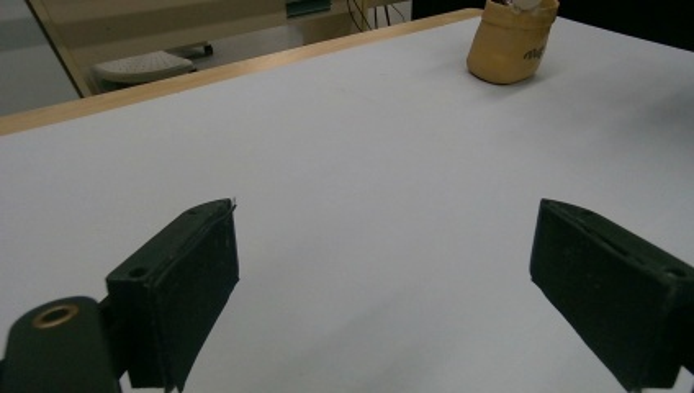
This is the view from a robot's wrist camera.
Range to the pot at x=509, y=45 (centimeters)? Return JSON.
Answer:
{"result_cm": 36.9}
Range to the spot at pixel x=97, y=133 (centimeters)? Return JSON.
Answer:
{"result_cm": 32.5}
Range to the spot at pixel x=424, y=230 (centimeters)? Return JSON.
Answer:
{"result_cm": 23.6}
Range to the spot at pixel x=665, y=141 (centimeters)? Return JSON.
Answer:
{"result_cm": 31.4}
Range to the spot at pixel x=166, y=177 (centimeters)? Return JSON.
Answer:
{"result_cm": 27.9}
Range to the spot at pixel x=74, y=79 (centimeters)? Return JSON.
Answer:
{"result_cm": 116.3}
